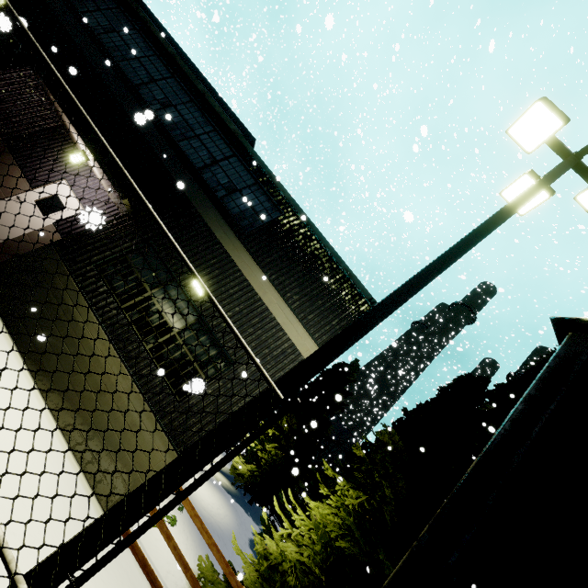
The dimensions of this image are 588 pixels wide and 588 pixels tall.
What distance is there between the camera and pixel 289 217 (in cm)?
907

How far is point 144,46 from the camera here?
10555 millimetres

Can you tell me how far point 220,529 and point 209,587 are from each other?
17.8 feet

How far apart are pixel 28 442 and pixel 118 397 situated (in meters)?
1.61

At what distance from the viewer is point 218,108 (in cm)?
986

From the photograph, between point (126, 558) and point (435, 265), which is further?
point (126, 558)

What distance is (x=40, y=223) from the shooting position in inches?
366

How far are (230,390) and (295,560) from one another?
473 centimetres

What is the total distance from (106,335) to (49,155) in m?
7.91

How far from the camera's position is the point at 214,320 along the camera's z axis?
7.38 m

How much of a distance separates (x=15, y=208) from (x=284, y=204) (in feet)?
27.9

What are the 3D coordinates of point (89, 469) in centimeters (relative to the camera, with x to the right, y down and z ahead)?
(-400, 344, 575)

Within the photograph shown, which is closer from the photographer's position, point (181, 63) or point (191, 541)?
point (191, 541)

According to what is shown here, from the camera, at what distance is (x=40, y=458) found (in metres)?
4.84

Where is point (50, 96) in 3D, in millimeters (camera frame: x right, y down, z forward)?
(-7338, -5928, 8844)

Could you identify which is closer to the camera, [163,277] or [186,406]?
[186,406]

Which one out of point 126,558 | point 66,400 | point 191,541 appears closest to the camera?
point 126,558

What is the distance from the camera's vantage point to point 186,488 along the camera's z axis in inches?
69.1

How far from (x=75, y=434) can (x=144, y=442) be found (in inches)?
52.1

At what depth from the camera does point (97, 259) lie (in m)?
7.27

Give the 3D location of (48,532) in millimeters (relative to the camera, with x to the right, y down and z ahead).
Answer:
(-3403, 3301, 4070)

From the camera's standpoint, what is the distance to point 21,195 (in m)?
9.49

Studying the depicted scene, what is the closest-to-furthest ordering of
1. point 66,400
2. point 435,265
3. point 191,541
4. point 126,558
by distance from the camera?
point 435,265
point 126,558
point 66,400
point 191,541
